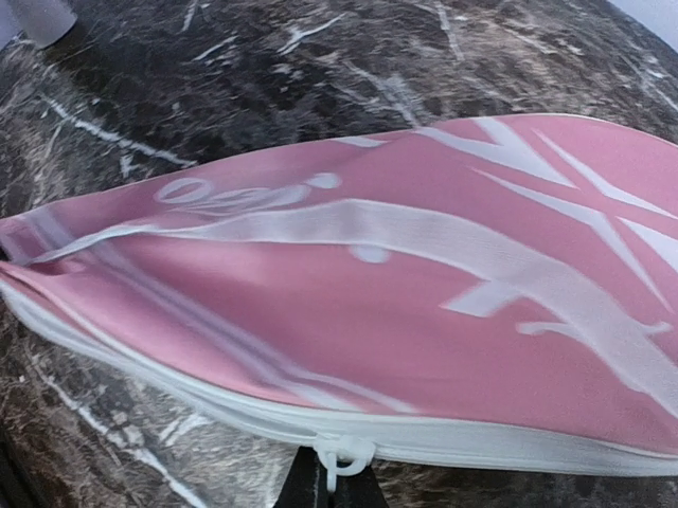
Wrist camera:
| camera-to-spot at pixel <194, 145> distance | 22.2 cm |
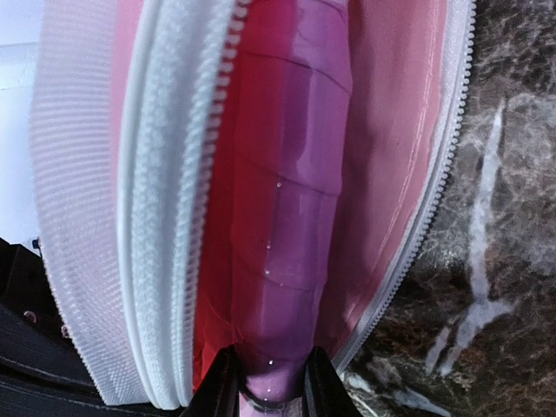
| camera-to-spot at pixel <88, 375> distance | 6.4 cm |
